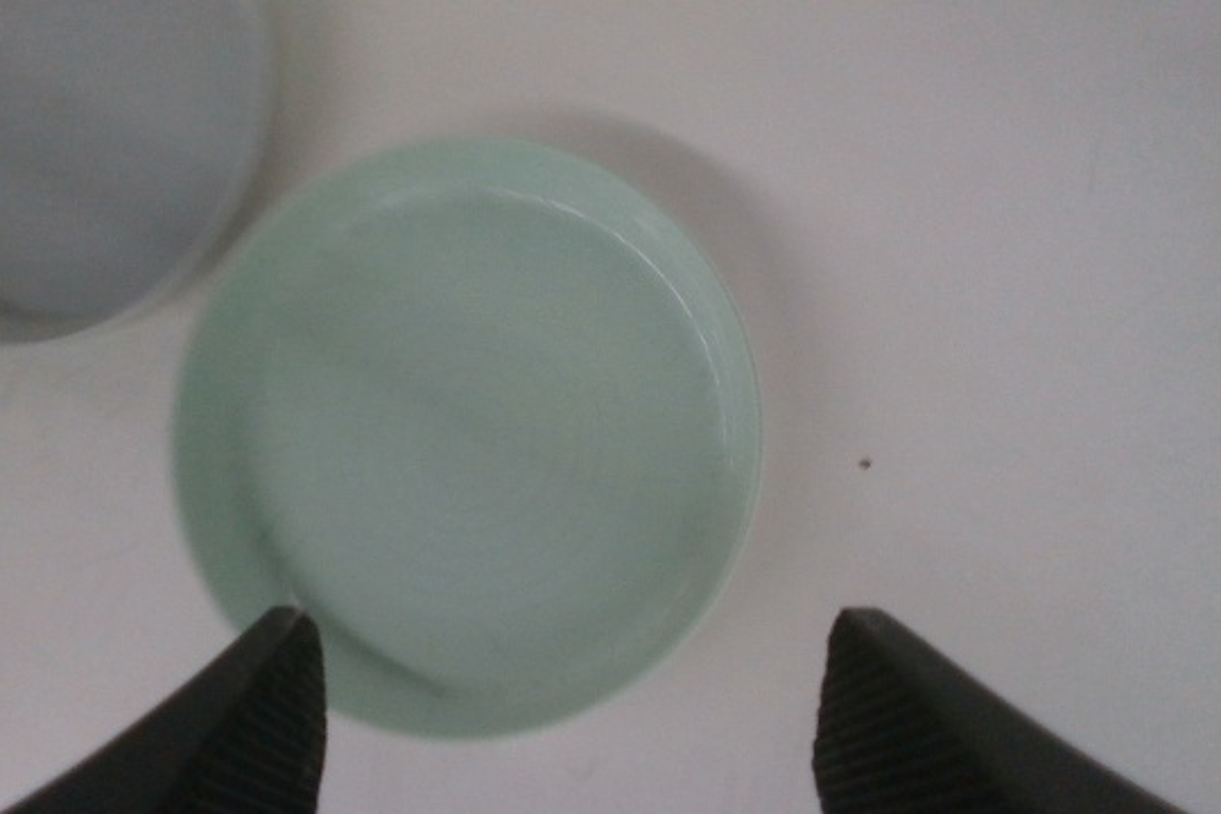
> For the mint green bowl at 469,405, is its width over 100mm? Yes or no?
Yes.
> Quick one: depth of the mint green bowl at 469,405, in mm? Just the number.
323
